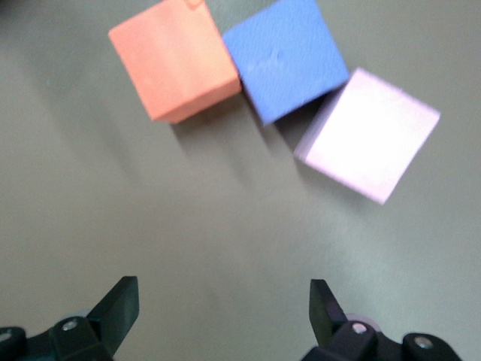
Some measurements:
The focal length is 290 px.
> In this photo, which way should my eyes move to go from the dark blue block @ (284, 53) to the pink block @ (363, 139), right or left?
right
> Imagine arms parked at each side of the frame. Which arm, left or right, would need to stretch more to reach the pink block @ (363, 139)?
left
